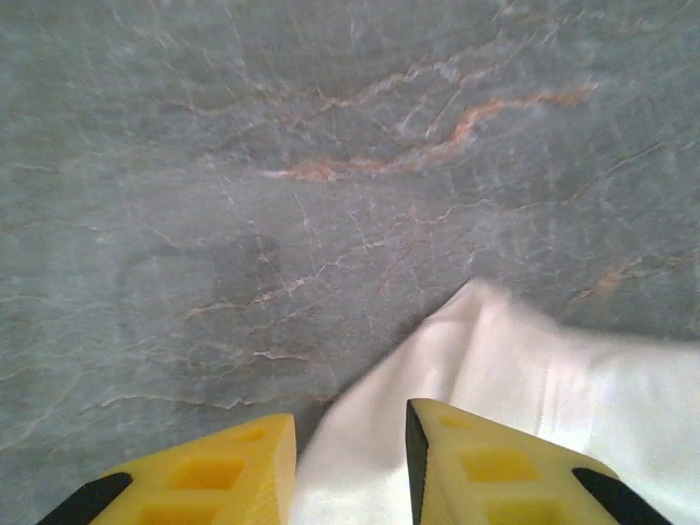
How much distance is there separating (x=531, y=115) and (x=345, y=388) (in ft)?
0.535

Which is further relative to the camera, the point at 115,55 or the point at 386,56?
the point at 386,56

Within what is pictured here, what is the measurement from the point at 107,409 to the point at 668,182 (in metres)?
0.301

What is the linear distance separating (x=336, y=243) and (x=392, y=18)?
0.109 metres

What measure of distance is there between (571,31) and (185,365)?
250 mm

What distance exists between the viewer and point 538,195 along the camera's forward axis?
217 mm

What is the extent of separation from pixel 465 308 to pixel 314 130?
0.360 feet

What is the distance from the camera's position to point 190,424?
0.181m

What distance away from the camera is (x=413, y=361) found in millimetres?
203

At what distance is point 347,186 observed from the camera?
19.5 cm

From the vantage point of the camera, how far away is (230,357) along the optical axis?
184mm

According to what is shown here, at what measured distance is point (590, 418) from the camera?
224 millimetres

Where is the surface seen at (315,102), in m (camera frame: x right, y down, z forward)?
(-0.013, -0.072, 0.192)

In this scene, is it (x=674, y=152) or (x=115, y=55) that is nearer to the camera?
(x=115, y=55)

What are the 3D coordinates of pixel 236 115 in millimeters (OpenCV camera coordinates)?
(-46, -64, 184)

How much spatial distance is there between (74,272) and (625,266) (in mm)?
265

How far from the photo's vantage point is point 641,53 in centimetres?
23.0

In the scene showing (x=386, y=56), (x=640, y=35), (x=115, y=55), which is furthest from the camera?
(x=640, y=35)

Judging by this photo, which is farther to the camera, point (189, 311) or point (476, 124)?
point (476, 124)

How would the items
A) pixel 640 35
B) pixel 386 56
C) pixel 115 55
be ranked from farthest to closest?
pixel 640 35, pixel 386 56, pixel 115 55

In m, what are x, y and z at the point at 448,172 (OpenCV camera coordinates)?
(0.050, -0.044, 0.206)

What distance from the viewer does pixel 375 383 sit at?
0.199m

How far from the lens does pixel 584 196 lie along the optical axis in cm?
22.3
